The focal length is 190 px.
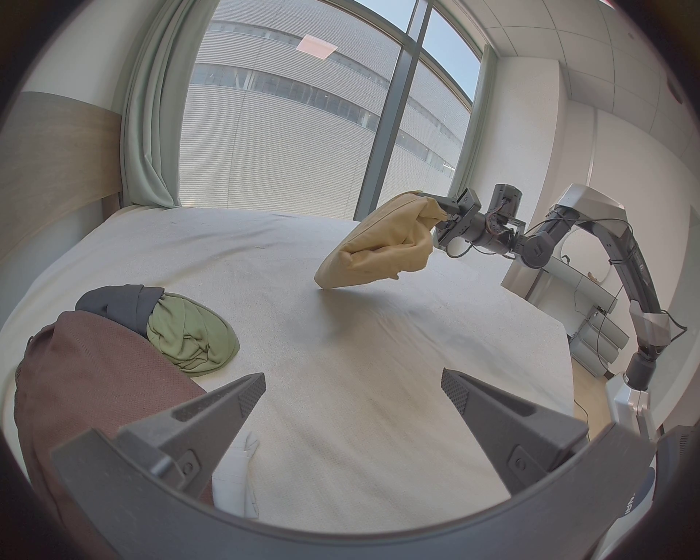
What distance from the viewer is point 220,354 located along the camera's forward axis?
7.74 inches

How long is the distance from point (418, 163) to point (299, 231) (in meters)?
1.363

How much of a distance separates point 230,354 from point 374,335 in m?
0.233

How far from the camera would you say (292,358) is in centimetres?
24.6

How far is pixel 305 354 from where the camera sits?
25.7 centimetres

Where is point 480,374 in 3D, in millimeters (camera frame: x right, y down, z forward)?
(249, 178, 293)

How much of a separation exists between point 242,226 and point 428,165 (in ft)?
5.521

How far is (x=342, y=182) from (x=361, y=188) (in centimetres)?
17.9

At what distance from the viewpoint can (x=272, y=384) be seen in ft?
0.669

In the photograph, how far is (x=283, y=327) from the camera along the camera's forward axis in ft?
0.952

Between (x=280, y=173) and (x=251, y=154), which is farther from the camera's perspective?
(x=280, y=173)

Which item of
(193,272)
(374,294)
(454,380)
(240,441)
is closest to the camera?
(454,380)

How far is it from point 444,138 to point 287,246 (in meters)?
1.903

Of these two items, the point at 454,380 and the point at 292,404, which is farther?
the point at 292,404

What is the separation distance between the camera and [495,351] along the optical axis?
1.192 feet

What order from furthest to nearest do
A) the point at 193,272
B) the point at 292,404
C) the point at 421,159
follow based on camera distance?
the point at 421,159 > the point at 193,272 > the point at 292,404

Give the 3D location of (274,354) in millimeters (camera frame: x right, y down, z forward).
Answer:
(-105, 102, 243)

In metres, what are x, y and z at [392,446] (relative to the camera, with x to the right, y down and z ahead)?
(0.048, 0.187, 0.169)

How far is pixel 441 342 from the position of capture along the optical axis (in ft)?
1.162

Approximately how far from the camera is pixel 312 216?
1148 millimetres

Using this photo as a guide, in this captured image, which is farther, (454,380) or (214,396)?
(454,380)

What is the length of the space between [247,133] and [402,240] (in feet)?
3.857

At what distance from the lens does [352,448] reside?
16.1cm
